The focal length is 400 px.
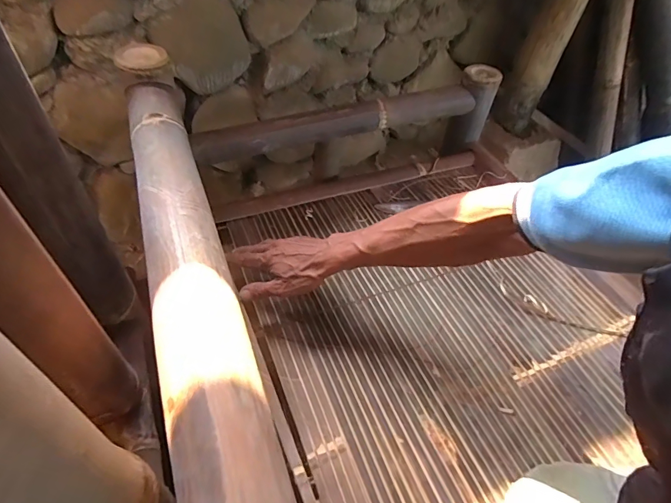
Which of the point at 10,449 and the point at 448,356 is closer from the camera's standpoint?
the point at 10,449

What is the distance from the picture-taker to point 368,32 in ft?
3.44

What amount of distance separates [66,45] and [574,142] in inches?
56.53

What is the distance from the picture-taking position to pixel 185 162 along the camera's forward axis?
43.7cm

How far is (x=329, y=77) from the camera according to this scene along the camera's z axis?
1.06m

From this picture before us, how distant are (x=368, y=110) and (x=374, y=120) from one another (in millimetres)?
22

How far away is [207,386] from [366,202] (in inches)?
21.83

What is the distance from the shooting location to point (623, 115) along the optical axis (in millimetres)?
1137

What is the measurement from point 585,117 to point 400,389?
3.792ft

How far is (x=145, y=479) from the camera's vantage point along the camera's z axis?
0.894 feet

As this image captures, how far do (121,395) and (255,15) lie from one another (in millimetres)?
865

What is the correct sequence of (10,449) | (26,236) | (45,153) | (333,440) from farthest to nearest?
(333,440) > (45,153) > (26,236) > (10,449)

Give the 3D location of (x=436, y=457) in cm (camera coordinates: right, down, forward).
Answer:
(11.6, 23.8, 47.9)

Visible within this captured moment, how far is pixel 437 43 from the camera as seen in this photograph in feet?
3.75

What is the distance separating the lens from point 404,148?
1.40m

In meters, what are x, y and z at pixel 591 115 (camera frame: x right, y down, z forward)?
(0.786, -0.420, 1.219)

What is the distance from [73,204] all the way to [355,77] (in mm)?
951

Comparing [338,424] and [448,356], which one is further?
[448,356]

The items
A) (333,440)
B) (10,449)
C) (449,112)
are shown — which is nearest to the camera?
(10,449)

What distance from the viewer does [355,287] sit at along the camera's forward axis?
2.074ft

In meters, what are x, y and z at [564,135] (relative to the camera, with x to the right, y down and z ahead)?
(0.747, -0.381, 1.296)

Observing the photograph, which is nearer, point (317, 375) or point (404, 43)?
point (317, 375)

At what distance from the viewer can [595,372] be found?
0.57 meters
